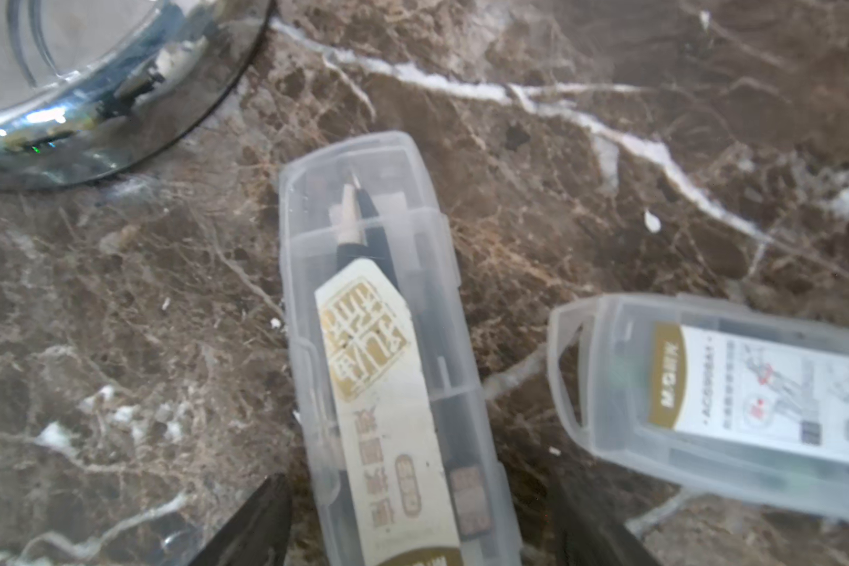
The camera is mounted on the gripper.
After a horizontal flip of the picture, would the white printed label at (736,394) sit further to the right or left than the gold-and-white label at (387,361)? left
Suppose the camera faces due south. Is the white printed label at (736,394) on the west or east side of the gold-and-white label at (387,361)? west
